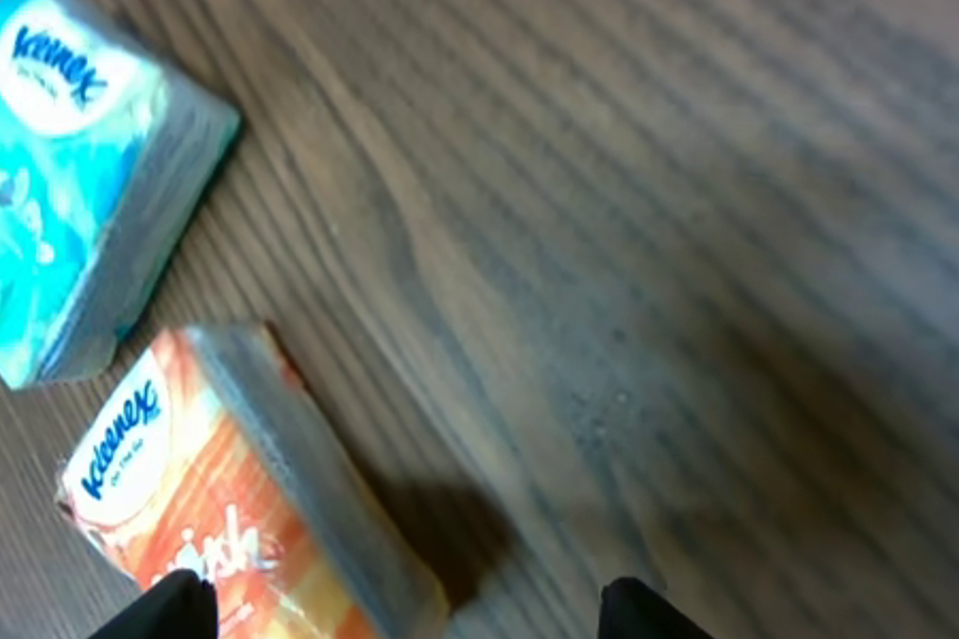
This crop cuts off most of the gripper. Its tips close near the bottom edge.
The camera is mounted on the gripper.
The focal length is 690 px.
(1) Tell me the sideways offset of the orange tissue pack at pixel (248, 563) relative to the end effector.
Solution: left by 30mm
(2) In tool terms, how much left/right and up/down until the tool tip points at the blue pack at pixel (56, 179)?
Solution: left by 73mm, up by 46mm
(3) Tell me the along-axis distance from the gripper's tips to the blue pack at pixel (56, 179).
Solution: 67mm
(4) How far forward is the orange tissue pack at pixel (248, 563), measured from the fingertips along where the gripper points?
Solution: 21mm
